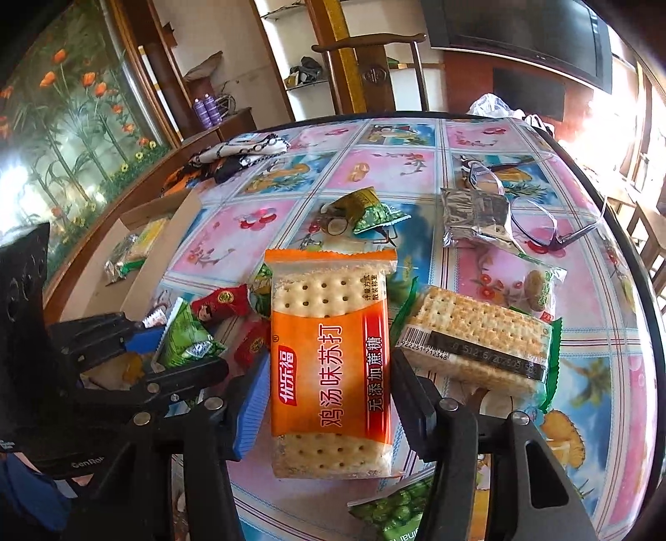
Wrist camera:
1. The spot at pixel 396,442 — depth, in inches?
The spot at pixel 396,442 sits about 4.6 in away.
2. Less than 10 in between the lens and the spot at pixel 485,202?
yes
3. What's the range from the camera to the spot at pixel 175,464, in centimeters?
Looks like 12.5 cm.
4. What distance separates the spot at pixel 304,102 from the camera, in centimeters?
Estimated at 123.6 cm.
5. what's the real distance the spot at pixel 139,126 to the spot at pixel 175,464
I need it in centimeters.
About 155.9 cm.
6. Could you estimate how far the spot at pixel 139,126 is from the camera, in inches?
Its depth is about 35.0 in.
